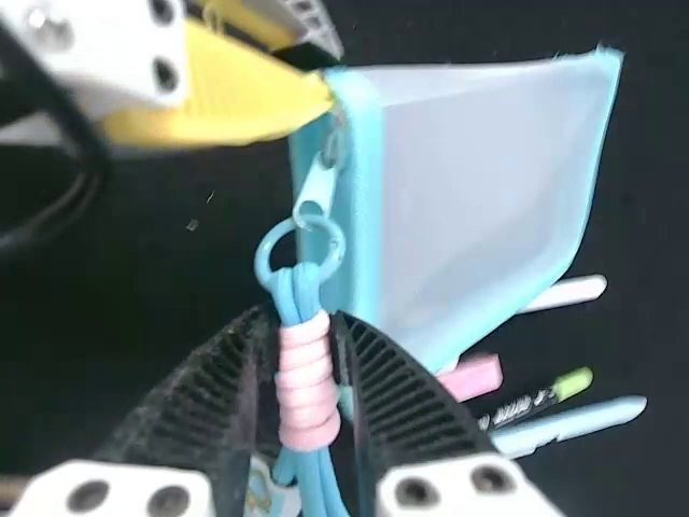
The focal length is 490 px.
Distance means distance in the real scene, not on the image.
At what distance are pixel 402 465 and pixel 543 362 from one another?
0.826ft

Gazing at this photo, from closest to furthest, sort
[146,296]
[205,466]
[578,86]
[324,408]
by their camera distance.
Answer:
[205,466] < [324,408] < [146,296] < [578,86]

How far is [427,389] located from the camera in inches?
3.91

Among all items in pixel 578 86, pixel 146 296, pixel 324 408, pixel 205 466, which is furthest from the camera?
pixel 578 86

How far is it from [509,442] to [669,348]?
0.136 m

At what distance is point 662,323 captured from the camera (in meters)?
0.331

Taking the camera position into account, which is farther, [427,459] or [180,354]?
[180,354]

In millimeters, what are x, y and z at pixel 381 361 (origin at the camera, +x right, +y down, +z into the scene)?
(10, 25, 110)

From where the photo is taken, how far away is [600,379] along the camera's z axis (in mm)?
314

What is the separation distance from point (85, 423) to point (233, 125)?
7.52 inches

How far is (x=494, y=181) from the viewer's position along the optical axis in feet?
0.910

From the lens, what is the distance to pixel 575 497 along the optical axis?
30.5 centimetres

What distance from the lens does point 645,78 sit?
0.336 meters

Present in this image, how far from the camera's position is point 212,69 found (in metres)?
0.098

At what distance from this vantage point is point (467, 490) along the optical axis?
74 millimetres

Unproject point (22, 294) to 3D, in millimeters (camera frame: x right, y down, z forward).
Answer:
(-145, 19, 226)

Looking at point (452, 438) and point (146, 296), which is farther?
point (146, 296)

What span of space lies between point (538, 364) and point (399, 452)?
0.808ft

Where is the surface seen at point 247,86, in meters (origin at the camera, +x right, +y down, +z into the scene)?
(-0.020, -0.036, 0.107)

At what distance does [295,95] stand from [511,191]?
199 mm

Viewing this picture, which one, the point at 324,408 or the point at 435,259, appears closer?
the point at 324,408

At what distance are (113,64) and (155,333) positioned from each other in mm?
183

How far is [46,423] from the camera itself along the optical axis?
22.9cm
